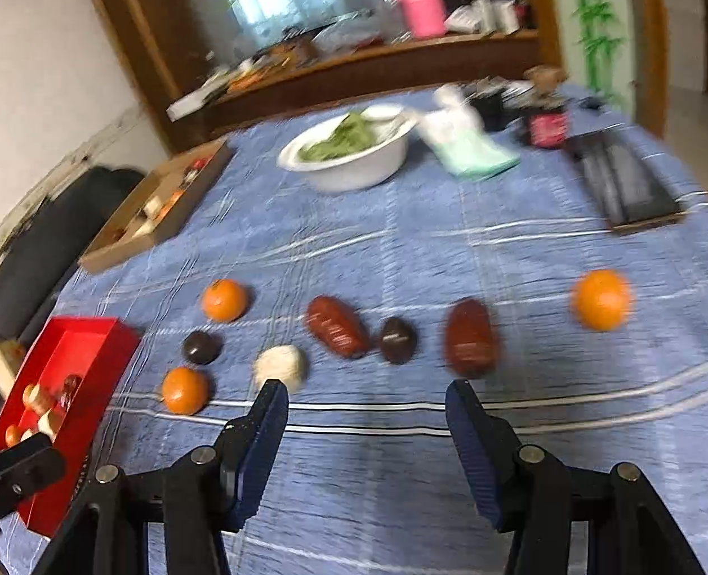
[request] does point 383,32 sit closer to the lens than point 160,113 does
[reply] Yep
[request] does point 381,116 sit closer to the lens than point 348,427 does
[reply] Nope
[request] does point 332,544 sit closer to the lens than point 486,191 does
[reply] Yep
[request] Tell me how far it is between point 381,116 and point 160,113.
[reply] 134.1 centimetres
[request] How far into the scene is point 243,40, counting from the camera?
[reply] 90.1 centimetres
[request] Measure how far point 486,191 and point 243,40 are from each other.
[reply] 108.8 centimetres
